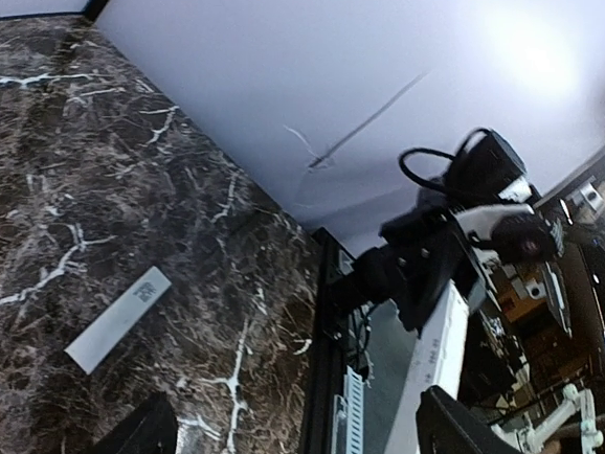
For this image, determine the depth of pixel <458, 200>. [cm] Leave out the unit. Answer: 32.4
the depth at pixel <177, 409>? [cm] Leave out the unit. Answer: 29.4
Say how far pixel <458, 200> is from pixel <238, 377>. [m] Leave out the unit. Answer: 0.301
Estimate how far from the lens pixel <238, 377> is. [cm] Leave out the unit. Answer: 37.8
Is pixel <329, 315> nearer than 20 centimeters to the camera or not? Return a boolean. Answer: false
